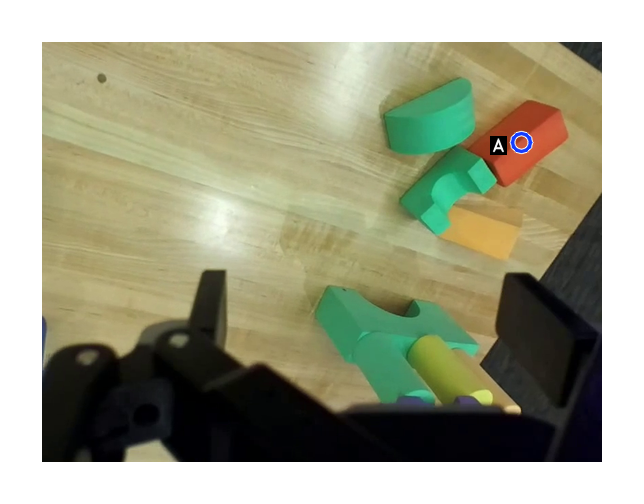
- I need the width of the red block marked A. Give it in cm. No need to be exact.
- 5 centimeters.
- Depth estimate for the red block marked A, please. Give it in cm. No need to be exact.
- 45 centimeters.
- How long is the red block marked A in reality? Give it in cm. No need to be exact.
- 8 centimeters.
